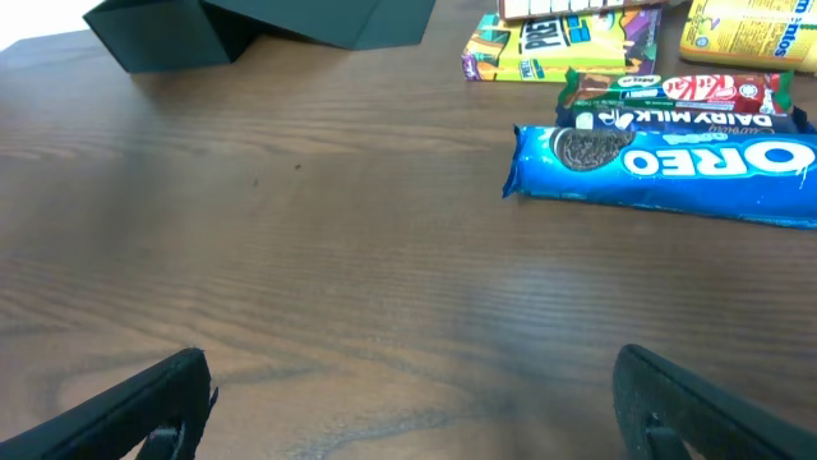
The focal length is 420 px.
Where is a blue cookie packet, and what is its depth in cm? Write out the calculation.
Pixel: (719, 174)
Edges: (659, 209), (662, 133)
Size in pixels = sqrt((662 - 659)^2 + (209 - 133)^2) = 76 px
True size: about 4.2 cm
Depth = focal length * true size / size in pixels = 420 * 4.2 / 76 = 23.2 cm
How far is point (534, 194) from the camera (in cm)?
26.0
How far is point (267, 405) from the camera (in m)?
0.225
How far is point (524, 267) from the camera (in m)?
0.243
